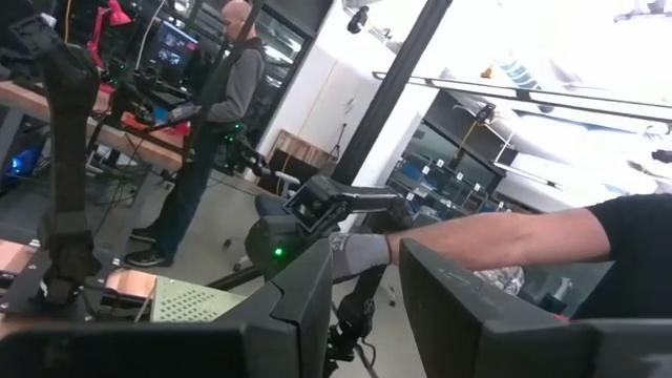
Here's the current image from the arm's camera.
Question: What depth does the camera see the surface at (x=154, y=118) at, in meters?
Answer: 1.774 m

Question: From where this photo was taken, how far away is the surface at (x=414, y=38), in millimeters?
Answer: 620 mm

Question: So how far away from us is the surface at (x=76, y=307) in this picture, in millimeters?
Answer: 552 mm

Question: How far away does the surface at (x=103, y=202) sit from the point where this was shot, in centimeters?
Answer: 225.3 cm

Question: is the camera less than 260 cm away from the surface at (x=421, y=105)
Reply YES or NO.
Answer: NO

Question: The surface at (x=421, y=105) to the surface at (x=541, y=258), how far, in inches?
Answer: 173.5 in

